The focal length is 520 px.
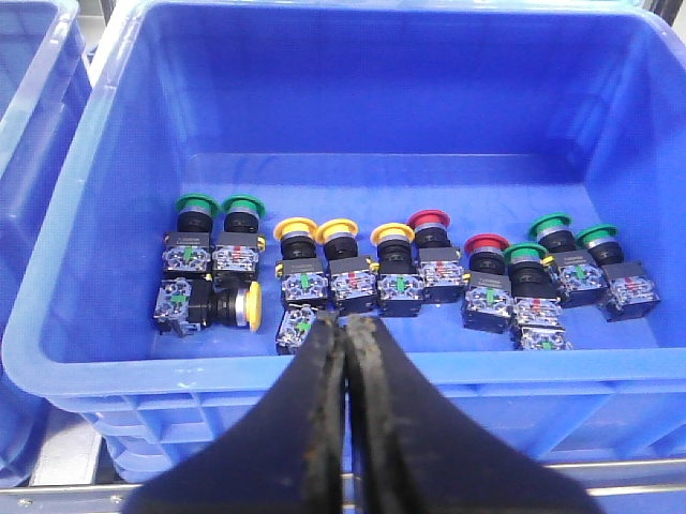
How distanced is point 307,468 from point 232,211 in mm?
395

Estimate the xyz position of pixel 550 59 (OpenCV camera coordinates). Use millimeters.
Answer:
(183, -154, 468)

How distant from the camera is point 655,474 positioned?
0.36 meters

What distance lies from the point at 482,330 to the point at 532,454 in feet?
0.33

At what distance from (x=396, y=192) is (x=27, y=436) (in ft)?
1.16

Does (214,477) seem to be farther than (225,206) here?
No

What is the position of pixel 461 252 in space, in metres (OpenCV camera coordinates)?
(0.105, 0.017, 0.471)

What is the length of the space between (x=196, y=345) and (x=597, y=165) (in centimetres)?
40.3

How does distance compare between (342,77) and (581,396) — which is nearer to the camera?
(581,396)

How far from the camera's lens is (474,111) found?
51.0 centimetres

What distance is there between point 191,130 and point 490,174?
0.987 feet

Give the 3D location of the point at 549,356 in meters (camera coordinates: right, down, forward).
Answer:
(0.093, 0.056, 0.240)

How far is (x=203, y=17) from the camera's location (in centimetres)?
42.0

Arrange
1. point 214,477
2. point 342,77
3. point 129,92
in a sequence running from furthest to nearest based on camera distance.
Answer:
point 342,77 → point 129,92 → point 214,477

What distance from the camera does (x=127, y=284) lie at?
1.134 feet

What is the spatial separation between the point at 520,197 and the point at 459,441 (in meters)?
0.48

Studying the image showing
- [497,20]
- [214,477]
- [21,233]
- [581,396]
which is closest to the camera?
[214,477]

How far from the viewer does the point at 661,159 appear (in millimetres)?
419

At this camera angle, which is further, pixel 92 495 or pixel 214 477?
pixel 92 495

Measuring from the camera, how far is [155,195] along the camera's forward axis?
1.370 ft

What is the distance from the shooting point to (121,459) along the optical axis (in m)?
0.32

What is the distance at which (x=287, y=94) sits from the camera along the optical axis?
19.01 inches

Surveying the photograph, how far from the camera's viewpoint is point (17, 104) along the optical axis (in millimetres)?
326
